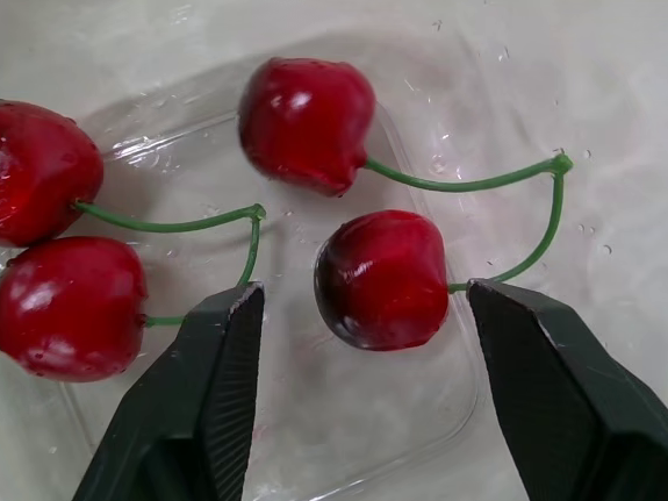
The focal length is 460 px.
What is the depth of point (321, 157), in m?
0.10
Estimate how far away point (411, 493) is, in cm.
12.2
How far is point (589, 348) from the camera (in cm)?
6.9
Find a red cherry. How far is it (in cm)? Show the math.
Location: (66, 299)
Endpoints: (67, 238), (67, 380)
Span in the image = 380 − 238 = 142 px
Real span ≈ 3.1 cm
Distance from the camera = focal length × real span ÷ span in the image = 460 × 3.1 ÷ 142 = 10.0 cm
